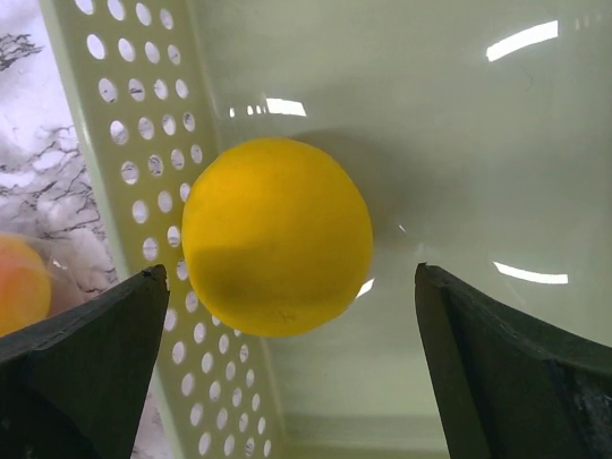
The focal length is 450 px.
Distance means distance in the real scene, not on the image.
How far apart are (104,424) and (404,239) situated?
15.2cm

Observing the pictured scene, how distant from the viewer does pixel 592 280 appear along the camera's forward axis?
19.8 centimetres

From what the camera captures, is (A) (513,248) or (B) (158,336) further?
(A) (513,248)

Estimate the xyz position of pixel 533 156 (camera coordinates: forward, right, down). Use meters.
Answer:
(0.190, 0.098, -0.031)

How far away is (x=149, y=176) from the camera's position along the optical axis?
173 millimetres

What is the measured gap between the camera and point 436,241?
0.212 meters

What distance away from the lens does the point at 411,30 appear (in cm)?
18.7

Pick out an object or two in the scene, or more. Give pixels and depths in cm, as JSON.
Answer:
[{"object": "pale green slotted plastic basket", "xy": [115, 113], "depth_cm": 15.8}]

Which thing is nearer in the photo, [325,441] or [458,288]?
[458,288]

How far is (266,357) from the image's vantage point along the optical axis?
0.828 feet

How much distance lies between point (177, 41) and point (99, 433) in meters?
0.162

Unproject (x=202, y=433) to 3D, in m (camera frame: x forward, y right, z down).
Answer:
(0.192, -0.044, 0.087)

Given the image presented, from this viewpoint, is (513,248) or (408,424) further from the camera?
(408,424)

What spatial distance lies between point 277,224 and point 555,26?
13.8 cm

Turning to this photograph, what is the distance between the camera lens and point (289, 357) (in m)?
0.252

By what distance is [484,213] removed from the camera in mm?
202

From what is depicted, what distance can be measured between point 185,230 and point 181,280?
0.090ft

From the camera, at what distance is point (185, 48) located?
0.202m
